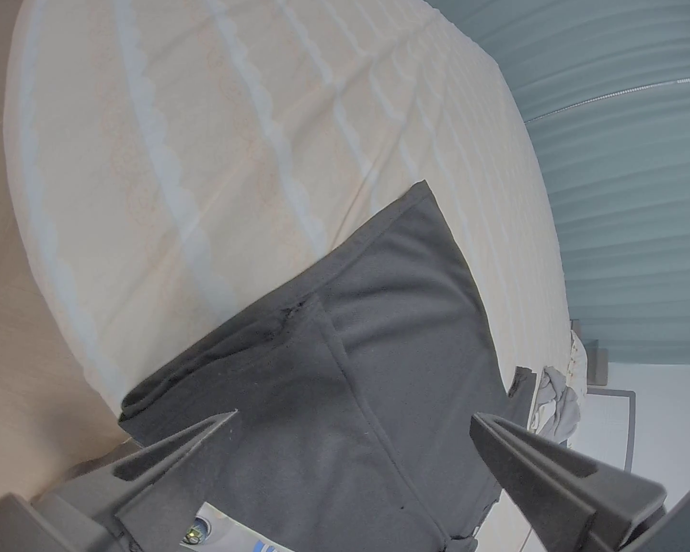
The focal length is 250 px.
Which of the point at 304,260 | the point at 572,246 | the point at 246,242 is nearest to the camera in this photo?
the point at 246,242

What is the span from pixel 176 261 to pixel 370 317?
0.444 ft

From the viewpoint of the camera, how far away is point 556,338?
75.4 centimetres

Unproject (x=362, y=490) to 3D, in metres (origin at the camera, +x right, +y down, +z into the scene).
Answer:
(0.013, 0.172, 0.158)

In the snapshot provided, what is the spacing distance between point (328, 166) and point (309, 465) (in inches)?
8.51

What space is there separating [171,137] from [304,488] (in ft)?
0.78

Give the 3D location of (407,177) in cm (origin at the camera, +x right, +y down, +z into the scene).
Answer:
(6.3, -10.2, 24.6)

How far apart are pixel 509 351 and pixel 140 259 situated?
1.677ft

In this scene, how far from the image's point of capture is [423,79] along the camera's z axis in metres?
0.31

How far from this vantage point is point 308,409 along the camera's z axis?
14.4cm

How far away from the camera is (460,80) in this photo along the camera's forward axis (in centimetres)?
42.1

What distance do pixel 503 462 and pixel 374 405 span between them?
0.13 metres

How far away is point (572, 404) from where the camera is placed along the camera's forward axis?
499 mm

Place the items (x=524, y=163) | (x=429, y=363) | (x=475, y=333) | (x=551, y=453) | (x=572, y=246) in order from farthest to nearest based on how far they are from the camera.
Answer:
(x=572, y=246)
(x=524, y=163)
(x=475, y=333)
(x=429, y=363)
(x=551, y=453)

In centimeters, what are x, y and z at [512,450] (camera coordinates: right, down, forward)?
(5.2, 5.3, 5.7)

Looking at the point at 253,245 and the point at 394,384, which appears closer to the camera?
the point at 253,245

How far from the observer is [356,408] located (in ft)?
0.55

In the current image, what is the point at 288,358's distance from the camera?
5.49 inches

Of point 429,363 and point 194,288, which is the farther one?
point 429,363

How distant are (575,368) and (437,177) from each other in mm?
1395

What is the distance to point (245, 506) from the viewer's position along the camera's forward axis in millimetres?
112

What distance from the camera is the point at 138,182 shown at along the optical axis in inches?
4.30

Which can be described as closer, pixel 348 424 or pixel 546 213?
pixel 348 424
